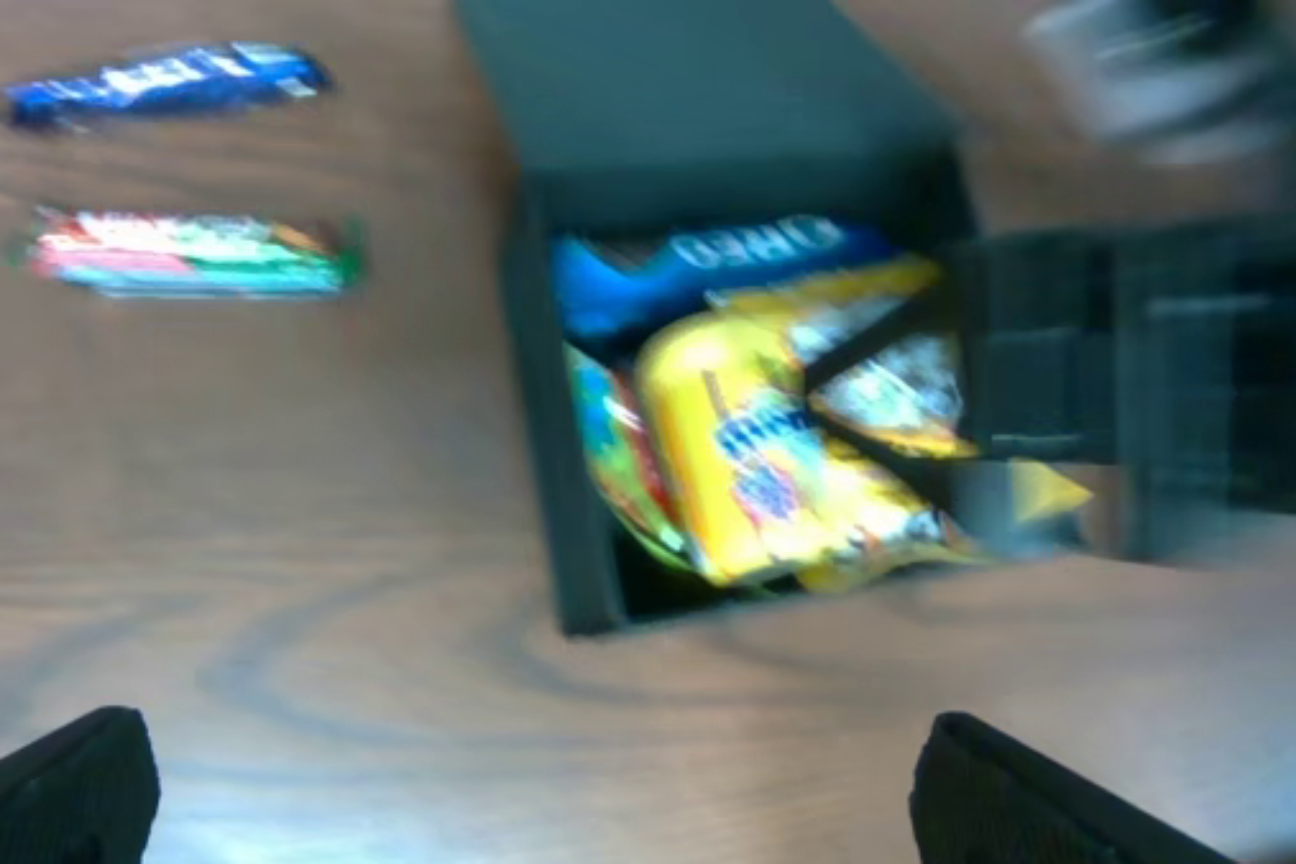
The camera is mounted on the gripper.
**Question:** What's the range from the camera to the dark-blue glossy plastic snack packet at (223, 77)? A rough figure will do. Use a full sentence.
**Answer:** The image puts the dark-blue glossy plastic snack packet at (223, 77) at a depth of 37 centimetres.

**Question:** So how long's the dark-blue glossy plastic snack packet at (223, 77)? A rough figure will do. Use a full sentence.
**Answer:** The maximum extent of the dark-blue glossy plastic snack packet at (223, 77) is roughly 14 centimetres.

